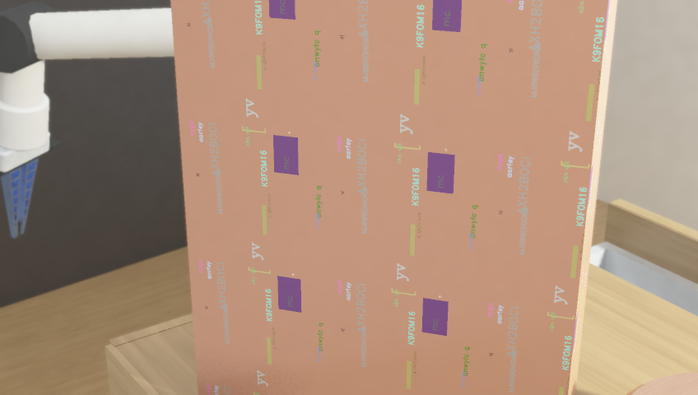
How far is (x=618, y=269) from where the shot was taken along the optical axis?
0.69m

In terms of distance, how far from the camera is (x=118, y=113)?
11.263 feet

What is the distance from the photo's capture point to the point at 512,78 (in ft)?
1.19

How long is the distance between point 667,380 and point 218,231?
0.647ft

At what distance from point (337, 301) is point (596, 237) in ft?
11.74

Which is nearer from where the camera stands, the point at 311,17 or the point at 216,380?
the point at 311,17

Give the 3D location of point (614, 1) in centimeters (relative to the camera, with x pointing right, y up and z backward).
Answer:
(10.0, 7.4, -38.2)

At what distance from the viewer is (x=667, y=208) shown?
3951mm

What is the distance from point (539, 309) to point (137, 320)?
3.02m

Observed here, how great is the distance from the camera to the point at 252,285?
432mm

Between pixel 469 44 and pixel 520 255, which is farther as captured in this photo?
pixel 520 255

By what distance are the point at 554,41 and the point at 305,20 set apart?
92 mm

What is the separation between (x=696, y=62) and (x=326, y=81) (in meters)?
3.57

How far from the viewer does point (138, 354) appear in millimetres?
502

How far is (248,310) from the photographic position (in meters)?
0.44

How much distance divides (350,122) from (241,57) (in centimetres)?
4.9

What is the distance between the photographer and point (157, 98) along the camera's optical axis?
3.52 metres

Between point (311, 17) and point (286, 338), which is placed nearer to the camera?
point (311, 17)

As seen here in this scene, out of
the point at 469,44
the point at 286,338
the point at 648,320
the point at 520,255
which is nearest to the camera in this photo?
the point at 469,44

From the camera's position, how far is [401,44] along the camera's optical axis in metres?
0.37

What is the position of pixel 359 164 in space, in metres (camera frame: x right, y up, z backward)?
(0.004, 0.013, -0.394)

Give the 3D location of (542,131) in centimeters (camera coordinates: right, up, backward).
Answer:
(7.0, 2.4, -36.7)

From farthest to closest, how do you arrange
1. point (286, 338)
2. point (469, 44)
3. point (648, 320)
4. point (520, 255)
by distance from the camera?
point (648, 320) → point (286, 338) → point (520, 255) → point (469, 44)
